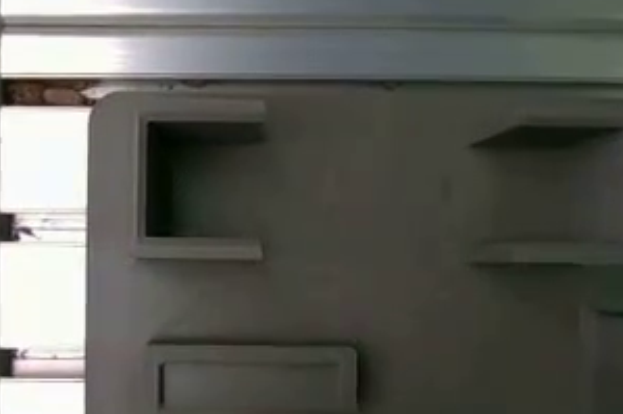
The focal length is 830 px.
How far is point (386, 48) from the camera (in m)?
0.24
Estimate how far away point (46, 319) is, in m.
0.24
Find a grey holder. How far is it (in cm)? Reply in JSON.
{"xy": [569, 175], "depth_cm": 22.8}
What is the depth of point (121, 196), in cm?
23.5
